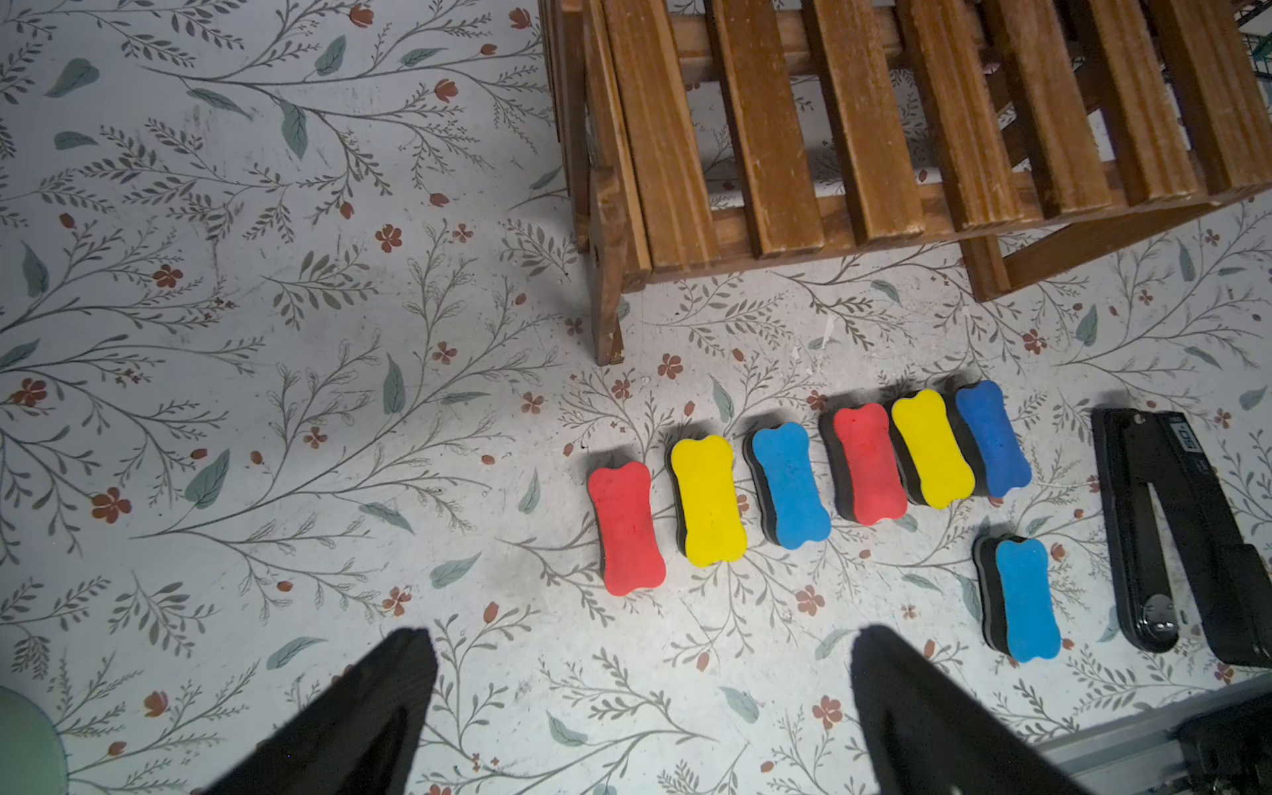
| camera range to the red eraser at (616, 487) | 26.2 centimeters. |
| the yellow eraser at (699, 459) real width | 3.4 centimeters. |
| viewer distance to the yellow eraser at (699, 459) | 27.0 centimeters. |
